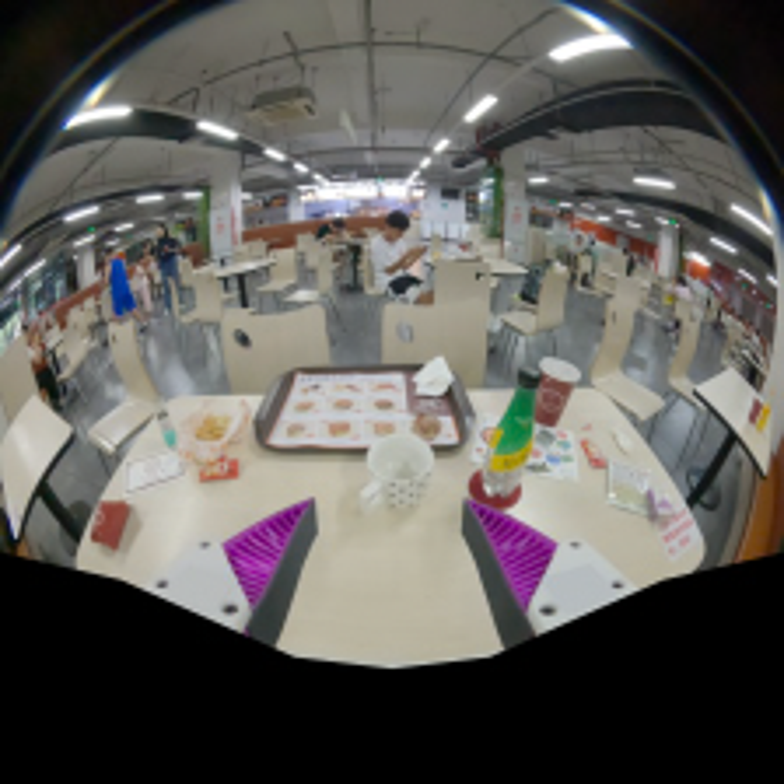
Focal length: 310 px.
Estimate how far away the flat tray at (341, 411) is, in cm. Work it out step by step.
Real size: about 43.3 cm
Edges: (260, 407), (470, 407)
Size in pixels = 470 - 260 = 210 px
Depth = focal length * real size / size in pixels = 310 * 43.3 / 210 = 63.9 cm
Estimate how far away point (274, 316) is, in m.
0.85
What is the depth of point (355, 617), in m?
0.29
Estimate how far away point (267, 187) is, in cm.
615.7
